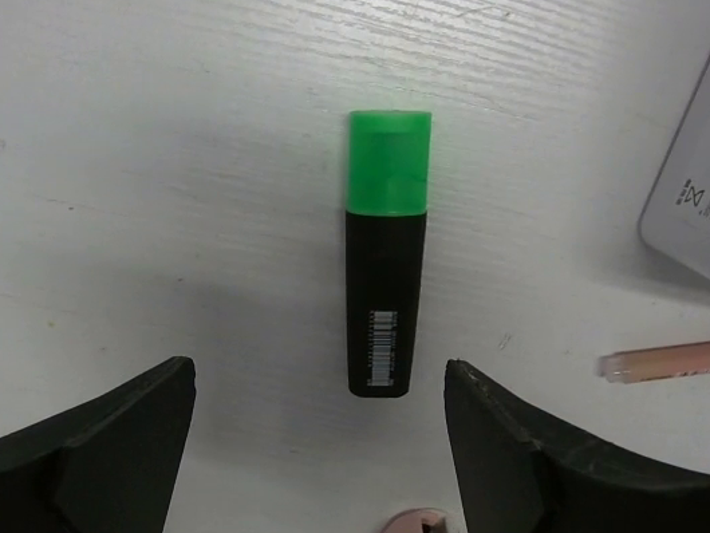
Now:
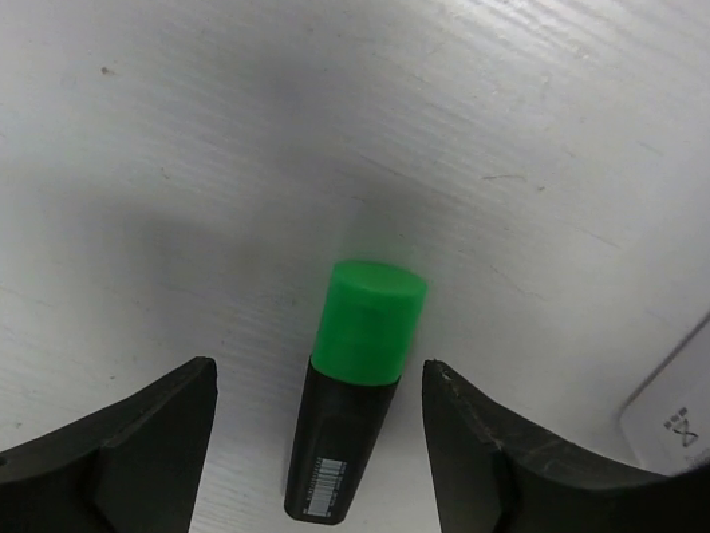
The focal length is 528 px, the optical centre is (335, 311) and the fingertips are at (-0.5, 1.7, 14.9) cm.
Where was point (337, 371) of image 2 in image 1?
[371, 207]
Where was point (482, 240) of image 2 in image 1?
[472, 72]
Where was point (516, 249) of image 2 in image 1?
[502, 78]
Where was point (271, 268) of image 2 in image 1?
[299, 138]
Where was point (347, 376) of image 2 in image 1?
[381, 211]
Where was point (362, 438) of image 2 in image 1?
[407, 275]
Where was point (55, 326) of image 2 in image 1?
[130, 235]
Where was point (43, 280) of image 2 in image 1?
[117, 191]
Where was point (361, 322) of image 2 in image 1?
[382, 153]
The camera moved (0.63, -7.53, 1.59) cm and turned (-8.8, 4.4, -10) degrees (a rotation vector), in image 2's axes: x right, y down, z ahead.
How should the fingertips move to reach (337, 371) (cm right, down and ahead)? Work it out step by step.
In image 1: (371, 207)
Lens distortion: small
Corrected for the turn = (371, 207) rotated by (8.8, -4.4, 10) degrees = (357, 125)
Shift in y = 125 − 371 = -246 px
Pixels from centre = 125 − 311 = -186 px
Depth = (focal length × move down − pixels from centre × move ahead) ÷ shift = (528 × (-7.53) − (-186) × 1.59) ÷ (-246) = (-3975.84 − (-295.74)) ÷ (-246) = -3680.1 ÷ (-246) = 15.0 cm
Right of the camera = (x − centre x) × depth ÷ focal length = (337 − 335) × 15.0 ÷ 528 = 0.1 cm
Down from the camera = (y − centre y) × depth ÷ focal length = (371 − 311) × 15.0 ÷ 528 = 1.7 cm
Offset = (right, down, depth) − fingertips = (0.1, 1.7, 15.0) − (-0.5, 1.7, 14.9) = (0.6, 0.0, 0.1) cm
If I closed now, would that point be between the fingertips? yes
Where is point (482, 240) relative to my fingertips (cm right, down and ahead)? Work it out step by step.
In image 1: (472, 72)
Lens distortion: small
Corrected for the turn = (472, 72) rotated by (8.8, -4.4, 10) degrees = (488, 0)
Shift in y = 0 − 240 = -240 px
Pixels from centre = 0 − 311 = -311 px
Depth = (focal length × move down − pixels from centre × move ahead) ÷ shift = (528 × (-7.53) − (-311) × 1.59) ÷ (-240) = (-3975.84 − (-494.49)) ÷ (-240) = -3481.35 ÷ (-240) = 14.5 cm
Right of the camera = (x − centre x) × depth ÷ focal length = (482 − 335) × 14.5 ÷ 528 = 4.0 cm
Down from the camera = (y − centre y) × depth ÷ focal length = (240 − 311) × 14.5 ÷ 528 = -1.9 cm
Offset = (right, down, depth) − fingertips = (4.0, -1.9, 14.5) − (-0.5, 1.7, 14.9) = (4.5, -3.6, -0.4) cm
If I closed now, would that point be between the fingertips? no
